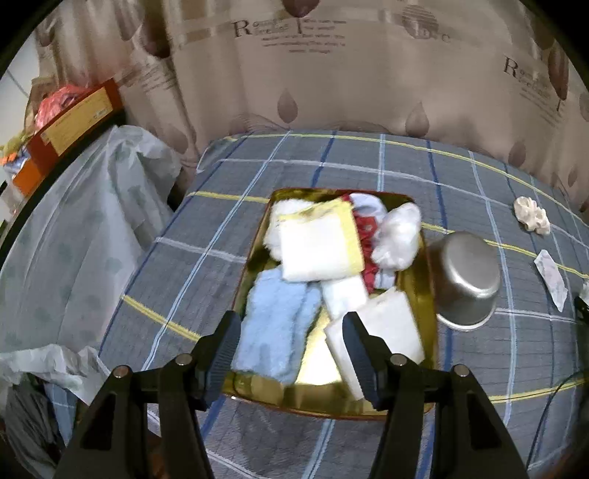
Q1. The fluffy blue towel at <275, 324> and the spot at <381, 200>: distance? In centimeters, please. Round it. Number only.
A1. 18

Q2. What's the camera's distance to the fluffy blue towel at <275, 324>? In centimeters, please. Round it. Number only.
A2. 18

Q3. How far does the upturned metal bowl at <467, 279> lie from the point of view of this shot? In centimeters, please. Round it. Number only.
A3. 17

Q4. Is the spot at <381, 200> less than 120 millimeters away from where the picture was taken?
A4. no

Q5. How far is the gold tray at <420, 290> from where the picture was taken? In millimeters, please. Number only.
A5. 191

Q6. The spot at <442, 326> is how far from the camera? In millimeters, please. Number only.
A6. 190

